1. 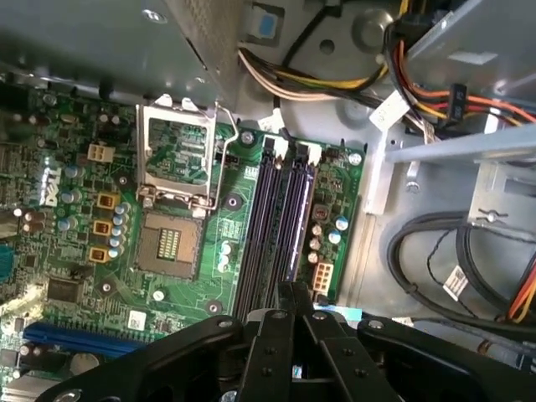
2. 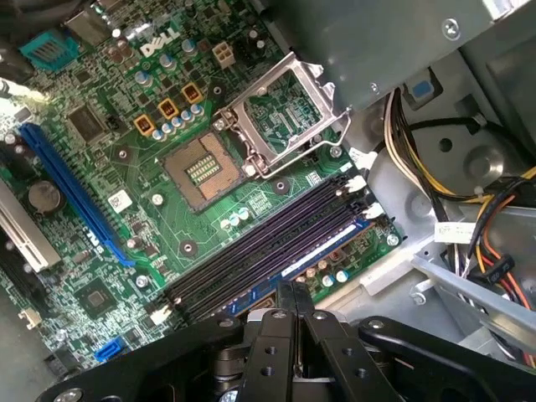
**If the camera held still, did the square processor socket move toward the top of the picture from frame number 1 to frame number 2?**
yes

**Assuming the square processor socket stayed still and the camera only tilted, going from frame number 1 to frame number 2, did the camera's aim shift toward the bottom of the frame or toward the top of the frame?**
toward the bottom of the frame

